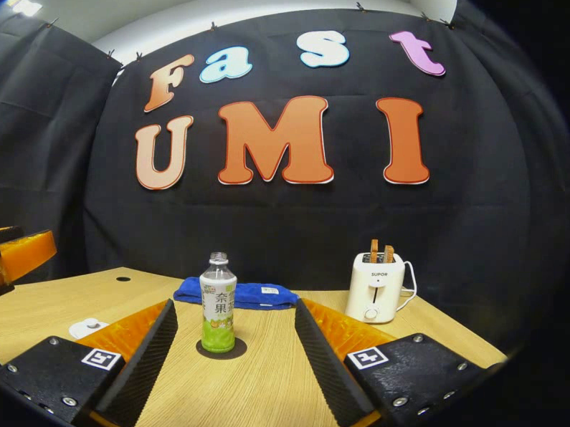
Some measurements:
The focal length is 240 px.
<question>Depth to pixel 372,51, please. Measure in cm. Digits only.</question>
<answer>60.4</answer>
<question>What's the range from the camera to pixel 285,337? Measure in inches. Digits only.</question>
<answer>14.9</answer>
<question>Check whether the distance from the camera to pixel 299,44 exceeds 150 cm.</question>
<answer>no</answer>
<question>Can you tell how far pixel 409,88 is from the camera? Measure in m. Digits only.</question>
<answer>0.572</answer>
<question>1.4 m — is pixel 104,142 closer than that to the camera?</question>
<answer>yes</answer>
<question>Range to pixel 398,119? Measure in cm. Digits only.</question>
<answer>57.6</answer>
